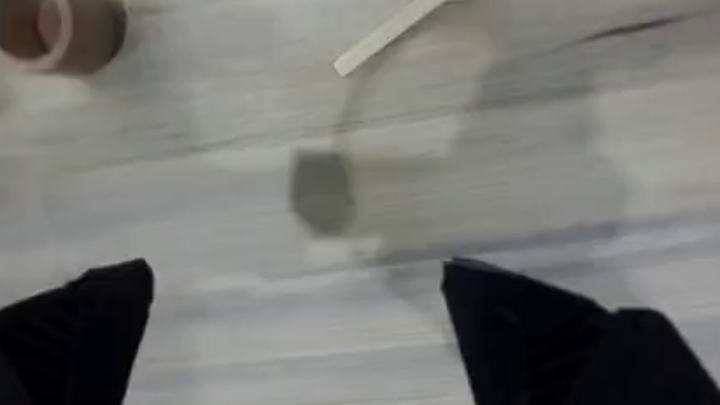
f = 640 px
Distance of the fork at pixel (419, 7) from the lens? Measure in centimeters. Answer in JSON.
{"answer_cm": 38.6}
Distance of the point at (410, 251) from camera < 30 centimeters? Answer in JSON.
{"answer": false}
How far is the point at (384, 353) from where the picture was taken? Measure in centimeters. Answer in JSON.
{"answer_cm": 42.5}
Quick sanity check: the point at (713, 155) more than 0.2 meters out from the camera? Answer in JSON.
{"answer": true}
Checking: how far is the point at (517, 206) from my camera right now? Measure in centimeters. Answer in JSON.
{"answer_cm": 40.4}
